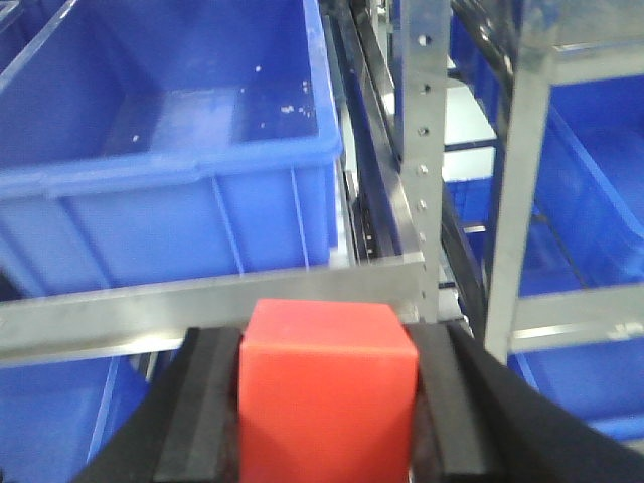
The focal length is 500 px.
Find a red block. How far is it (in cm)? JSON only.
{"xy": [326, 397], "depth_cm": 9.5}
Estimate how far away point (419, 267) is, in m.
0.525
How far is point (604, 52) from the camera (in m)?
0.465
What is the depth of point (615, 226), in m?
0.682
